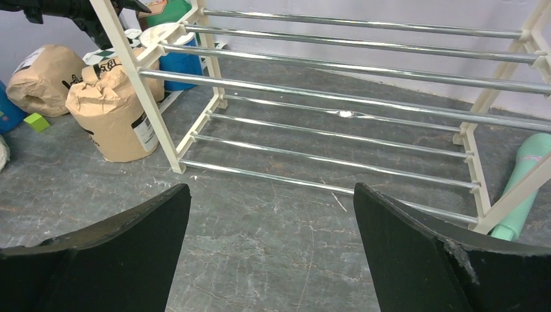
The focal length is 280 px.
1. farther from camera: the point at x=223, y=18 than the point at x=485, y=40?
A. No B. Yes
B.
2. Estimate depth: the small green block seen at x=38, y=122.
A. 111.1 centimeters B. 26.1 centimeters C. 12.6 centimeters D. 53.8 centimeters
D.
3. Is the point at x=184, y=32 less than 20 centimeters from the camera?
A. No B. Yes
A.
4. Give me the depth of the point at x=206, y=167.
A. 44.9 centimeters B. 70.4 centimeters
A.
5. At what distance from the camera does the point at x=36, y=133 appear?
A. 25.0 centimeters B. 54.4 centimeters
B.
6. Which is at a greater distance from the camera, the point at x=522, y=104 or the point at x=190, y=47?
A. the point at x=522, y=104 B. the point at x=190, y=47
A.
7. I'm wondering how far the small green block seen at x=38, y=122 is from the point at x=36, y=133.
A. 5.0 centimeters B. 2.3 centimeters
B.
